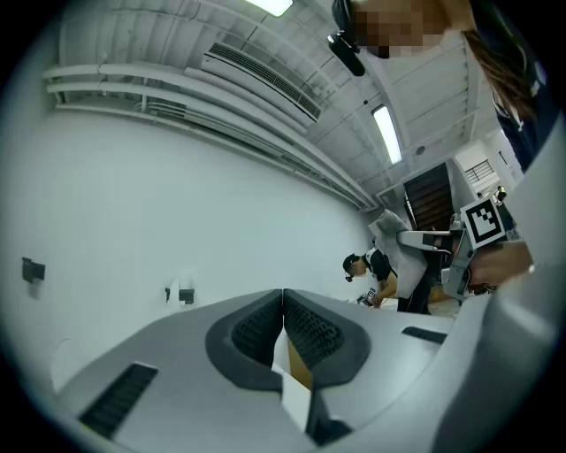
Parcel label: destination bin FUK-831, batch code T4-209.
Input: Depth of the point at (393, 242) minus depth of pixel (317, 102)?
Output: -100 centimeters.
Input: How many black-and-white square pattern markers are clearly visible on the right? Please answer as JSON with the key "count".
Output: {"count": 1}
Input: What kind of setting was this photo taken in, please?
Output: An indoor workspace with white walls
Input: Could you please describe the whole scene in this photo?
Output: A fisheye view looks past a pair of dark, textured gripper fingers into an indoor room with white walls, exposed ceiling pipes and bright lights. One person leans in at the upper right, and another person wearing a cap is in the background. Some equipment with a black-and-white square marker is on the right.
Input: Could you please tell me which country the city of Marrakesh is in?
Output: Morocco
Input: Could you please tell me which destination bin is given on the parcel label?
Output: FUK-831
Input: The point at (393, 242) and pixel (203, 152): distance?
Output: 158 centimeters.
